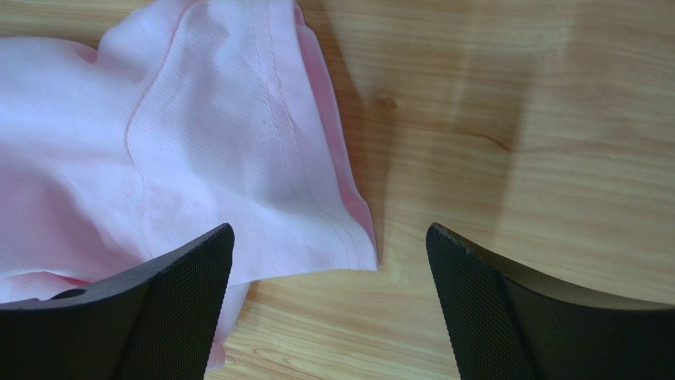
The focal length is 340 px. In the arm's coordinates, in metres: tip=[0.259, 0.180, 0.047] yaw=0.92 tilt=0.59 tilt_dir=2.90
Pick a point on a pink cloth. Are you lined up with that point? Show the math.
Pink cloth: at (158, 159)
Where the gripper would land: (341, 212)
Error right in the image ≈ -0.080 m
Error up in the image ≈ 0.028 m
Image right, in the arm's axes = (cos(yaw), sin(yaw)) = (cos(0.92), sin(0.92)) = (0.606, 0.796)
Image up, in the arm's axes = (-sin(yaw), cos(yaw)) = (-0.796, 0.606)
Move = error right · image right + error up · image up = -0.080 · (0.606, 0.796) + 0.028 · (-0.796, 0.606) = (-0.071, -0.047) m
Target = tip + move = (0.259, 0.180) + (-0.071, -0.047) = (0.188, 0.133) m
Length of the move = √((-0.071)² + (-0.047)²) = 0.085 m
Lined up (within 0.02 m)? 0.085 ≥ 0.02, so no
